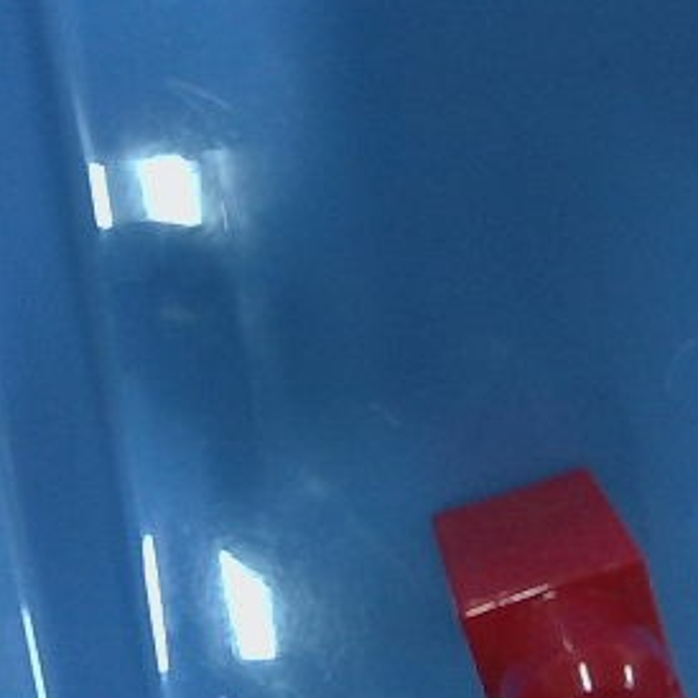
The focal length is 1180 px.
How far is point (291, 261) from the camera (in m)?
0.203
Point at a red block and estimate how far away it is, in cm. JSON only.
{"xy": [543, 561], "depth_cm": 19.2}
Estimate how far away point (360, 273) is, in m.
0.205
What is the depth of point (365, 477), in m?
0.215
